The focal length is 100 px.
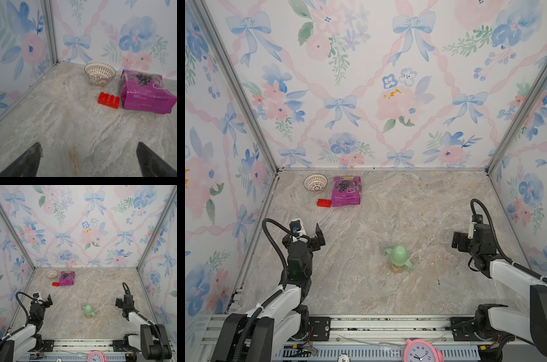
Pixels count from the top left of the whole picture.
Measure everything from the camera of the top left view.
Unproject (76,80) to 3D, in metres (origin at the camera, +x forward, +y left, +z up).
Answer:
(0.405, 0.048, 0.031)

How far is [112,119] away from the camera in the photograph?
0.883 ft

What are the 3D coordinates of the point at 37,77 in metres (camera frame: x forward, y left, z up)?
(0.473, 0.239, 0.049)

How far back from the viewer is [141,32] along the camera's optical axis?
43.0 centimetres

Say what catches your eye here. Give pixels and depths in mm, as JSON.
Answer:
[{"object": "purple packet", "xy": [147, 93], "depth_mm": 263}]

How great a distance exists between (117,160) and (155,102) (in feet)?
0.566

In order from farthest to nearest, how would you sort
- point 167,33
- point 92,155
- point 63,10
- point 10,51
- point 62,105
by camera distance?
point 63,10, point 167,33, point 10,51, point 62,105, point 92,155

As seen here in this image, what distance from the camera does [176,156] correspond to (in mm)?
207

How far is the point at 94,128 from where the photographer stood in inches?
9.69

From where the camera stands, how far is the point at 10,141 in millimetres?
213

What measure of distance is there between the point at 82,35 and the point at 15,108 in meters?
0.400

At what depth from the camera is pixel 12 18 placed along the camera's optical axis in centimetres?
31.4

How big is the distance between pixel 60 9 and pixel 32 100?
39.7 centimetres

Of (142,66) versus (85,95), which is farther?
(142,66)

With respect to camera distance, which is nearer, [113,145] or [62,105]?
[113,145]

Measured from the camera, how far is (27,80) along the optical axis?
41.4 centimetres

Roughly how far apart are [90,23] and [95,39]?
65 millimetres

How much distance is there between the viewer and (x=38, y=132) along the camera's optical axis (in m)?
0.233
